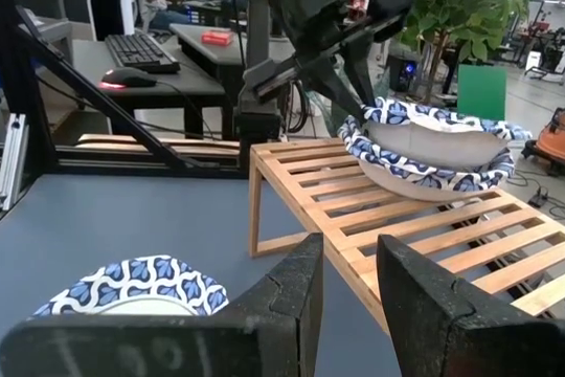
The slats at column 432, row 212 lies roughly 267 mm from the fingertips.
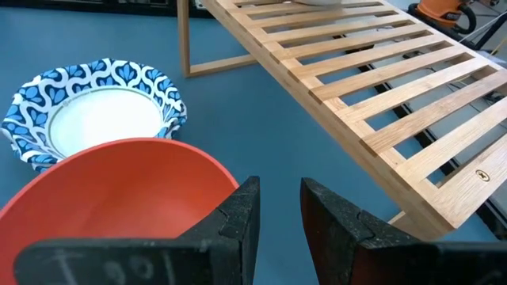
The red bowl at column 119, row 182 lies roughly 165 mm from the fingertips.
